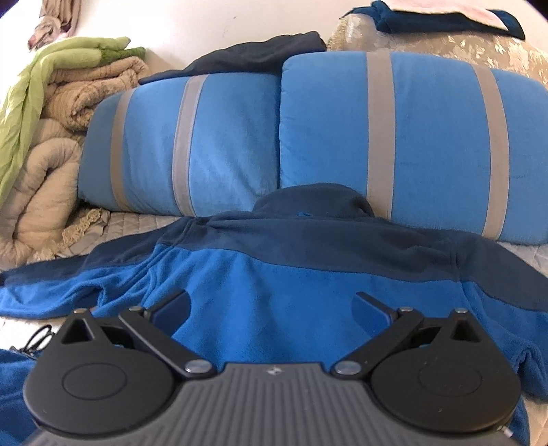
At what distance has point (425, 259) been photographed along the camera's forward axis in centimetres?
27.9

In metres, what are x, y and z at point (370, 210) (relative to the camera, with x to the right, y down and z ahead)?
(0.148, -0.036, 0.378)

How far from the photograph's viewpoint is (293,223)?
1.220 ft

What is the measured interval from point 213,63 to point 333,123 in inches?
12.43

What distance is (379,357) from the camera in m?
0.060

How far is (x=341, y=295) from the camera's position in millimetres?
255

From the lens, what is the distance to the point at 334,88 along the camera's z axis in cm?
38.7

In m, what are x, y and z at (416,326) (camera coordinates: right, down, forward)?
(0.049, 0.032, 0.074)

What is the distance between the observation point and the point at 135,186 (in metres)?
0.552

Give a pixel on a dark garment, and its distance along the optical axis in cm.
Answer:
(253, 55), 45.7 cm

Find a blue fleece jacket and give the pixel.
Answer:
(274, 270)

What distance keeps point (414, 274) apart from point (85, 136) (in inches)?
35.19

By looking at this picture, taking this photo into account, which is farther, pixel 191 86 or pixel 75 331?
pixel 191 86

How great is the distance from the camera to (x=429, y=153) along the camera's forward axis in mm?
343

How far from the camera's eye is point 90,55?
0.521m

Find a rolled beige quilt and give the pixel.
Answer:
(45, 178)

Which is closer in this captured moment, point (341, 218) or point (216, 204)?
point (341, 218)

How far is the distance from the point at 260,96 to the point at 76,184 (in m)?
0.562

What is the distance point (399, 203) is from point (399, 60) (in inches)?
10.31

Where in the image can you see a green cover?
[20, 113]
